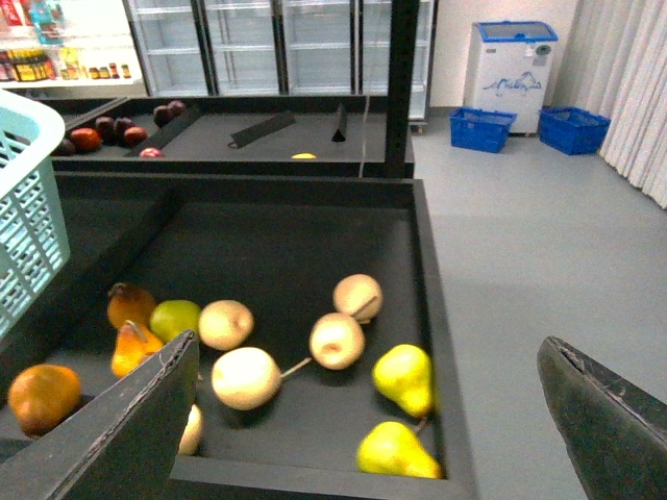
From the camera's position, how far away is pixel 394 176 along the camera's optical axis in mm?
945

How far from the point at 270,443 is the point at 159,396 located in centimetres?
46.7

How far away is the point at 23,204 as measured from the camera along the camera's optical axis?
379 millimetres

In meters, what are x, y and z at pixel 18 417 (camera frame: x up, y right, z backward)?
(-0.179, -0.347, -0.452)

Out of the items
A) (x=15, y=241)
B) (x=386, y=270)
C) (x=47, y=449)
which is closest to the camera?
(x=47, y=449)

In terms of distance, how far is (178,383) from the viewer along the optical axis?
87 millimetres

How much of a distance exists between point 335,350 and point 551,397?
0.48 m

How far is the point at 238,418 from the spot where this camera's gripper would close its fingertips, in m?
0.48

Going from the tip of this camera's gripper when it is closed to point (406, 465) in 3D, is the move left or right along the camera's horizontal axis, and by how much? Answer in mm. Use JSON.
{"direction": "right", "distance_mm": 66}

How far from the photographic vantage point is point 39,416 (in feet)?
1.50

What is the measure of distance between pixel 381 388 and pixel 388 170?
0.56 m

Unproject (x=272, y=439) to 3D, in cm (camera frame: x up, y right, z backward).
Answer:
(-22.5, -7.5, -50.5)

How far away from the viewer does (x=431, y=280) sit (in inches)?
25.65

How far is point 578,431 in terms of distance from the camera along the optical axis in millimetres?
85

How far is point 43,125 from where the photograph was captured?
390 millimetres

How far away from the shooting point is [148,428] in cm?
7.7

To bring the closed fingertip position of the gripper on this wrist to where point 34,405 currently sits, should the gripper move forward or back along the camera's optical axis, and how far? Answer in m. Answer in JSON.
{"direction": "forward", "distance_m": 0.353}

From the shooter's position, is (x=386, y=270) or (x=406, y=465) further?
(x=386, y=270)

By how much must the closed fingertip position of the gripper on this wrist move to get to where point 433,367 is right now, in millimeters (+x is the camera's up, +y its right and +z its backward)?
(-119, 117, -423)

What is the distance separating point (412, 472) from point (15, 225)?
1.467ft

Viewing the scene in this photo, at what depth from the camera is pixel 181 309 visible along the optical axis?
24.30 inches

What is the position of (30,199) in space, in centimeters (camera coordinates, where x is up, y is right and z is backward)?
(5.1, -28.0, -37.9)

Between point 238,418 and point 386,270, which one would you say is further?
point 386,270

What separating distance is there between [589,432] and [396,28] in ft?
2.77

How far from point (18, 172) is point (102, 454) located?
14.93 inches

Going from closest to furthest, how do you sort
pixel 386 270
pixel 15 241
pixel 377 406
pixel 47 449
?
1. pixel 47 449
2. pixel 15 241
3. pixel 377 406
4. pixel 386 270

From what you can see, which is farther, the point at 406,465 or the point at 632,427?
the point at 406,465
